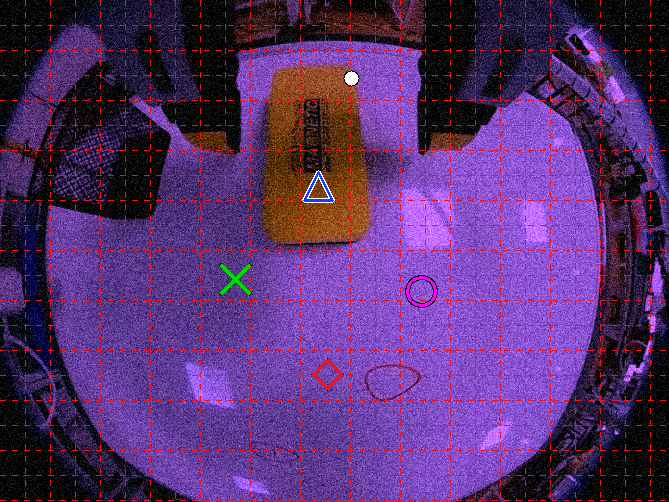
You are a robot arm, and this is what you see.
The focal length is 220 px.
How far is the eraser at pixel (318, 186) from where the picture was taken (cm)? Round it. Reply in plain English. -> About 10cm.
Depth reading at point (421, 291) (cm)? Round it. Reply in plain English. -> It's 12cm away.
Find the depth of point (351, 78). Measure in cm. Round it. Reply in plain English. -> 10cm from the camera.
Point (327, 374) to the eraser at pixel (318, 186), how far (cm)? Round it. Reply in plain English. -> Best guess: 11cm.
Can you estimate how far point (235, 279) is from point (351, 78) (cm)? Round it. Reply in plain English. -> About 14cm.
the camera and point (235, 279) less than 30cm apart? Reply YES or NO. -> YES.
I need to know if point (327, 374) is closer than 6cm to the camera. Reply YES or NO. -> NO.
